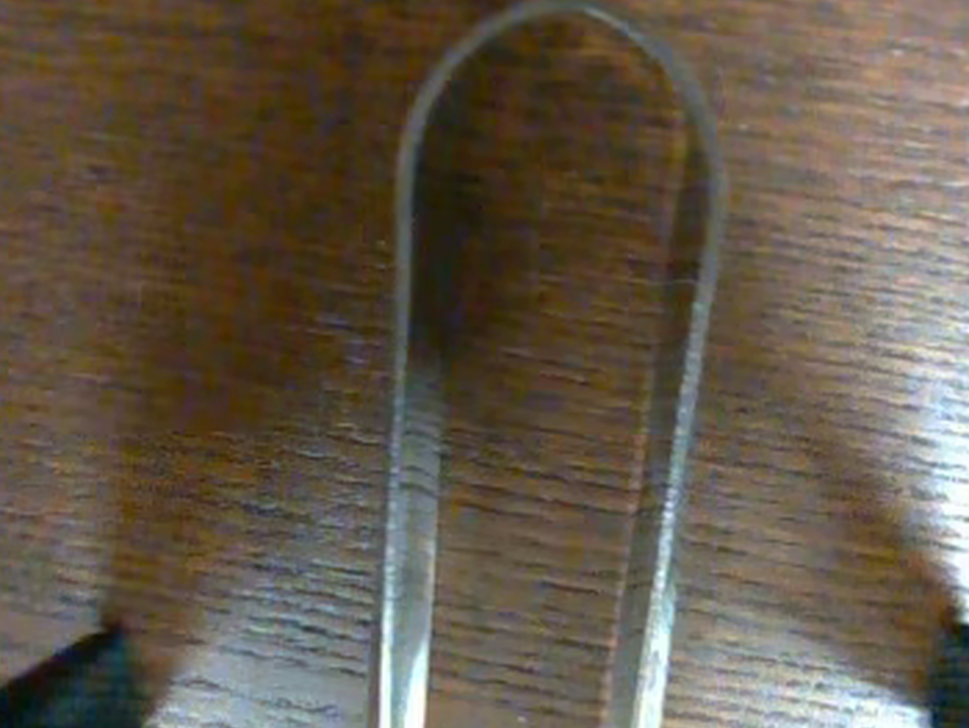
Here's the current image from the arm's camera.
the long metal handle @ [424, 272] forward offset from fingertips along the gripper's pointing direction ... 0.2 inches.
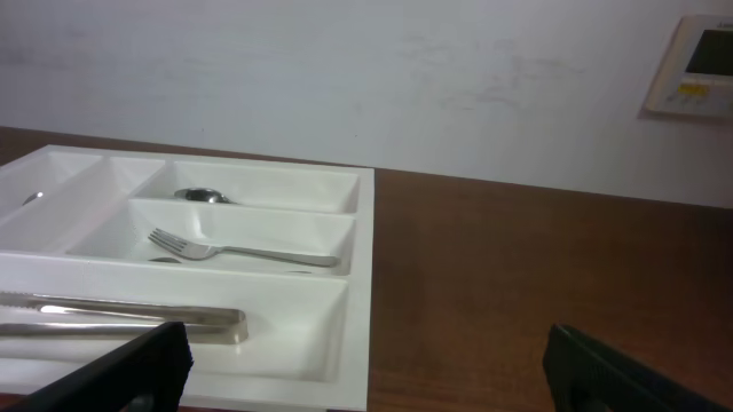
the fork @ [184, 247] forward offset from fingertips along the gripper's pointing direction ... 10.4 inches.
